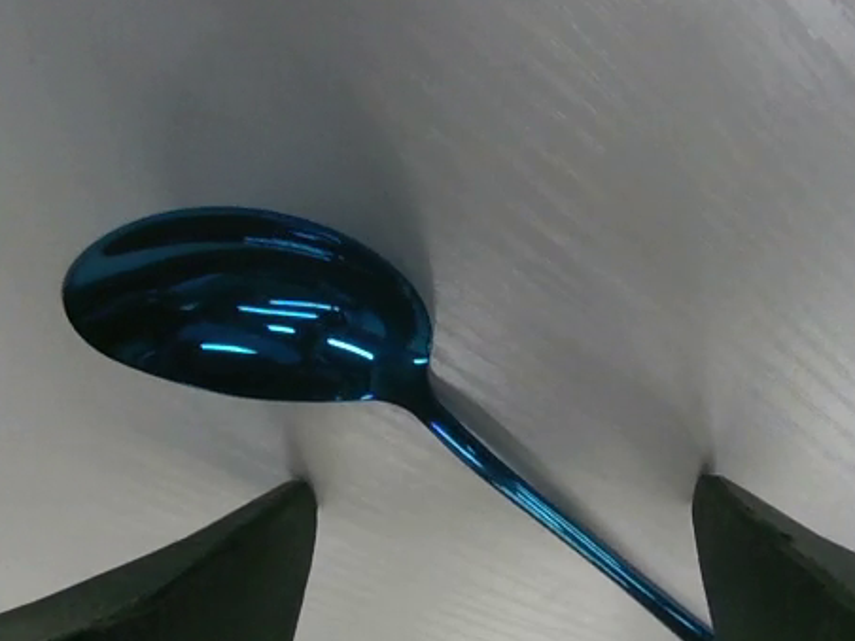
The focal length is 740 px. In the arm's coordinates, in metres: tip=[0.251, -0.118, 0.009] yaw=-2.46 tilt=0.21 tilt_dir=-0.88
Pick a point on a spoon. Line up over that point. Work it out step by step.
Spoon: at (227, 299)
Going straight down, the gripper lands at: (501, 490)
Gap right in the picture: about -0.038 m
Gap up in the picture: about 0.055 m
Picture right, in the arm's axes = (cos(yaw), sin(yaw)) = (cos(-2.46), sin(-2.46)) = (-0.777, -0.630)
Picture up, in the arm's axes = (-sin(yaw), cos(yaw)) = (0.630, -0.777)
Move = gap right * picture right + gap up * picture up = -0.038 * (-0.777, -0.630) + 0.055 * (0.630, -0.777) = (0.064, -0.019) m
Target = tip + move = (0.251, -0.118) + (0.064, -0.019) = (0.315, -0.137) m
Distance to move = sqrt(0.064^2 + (-0.019)^2) = 0.067 m
Lined up already (within 0.02 m)? 0.067 >= 0.02, so no
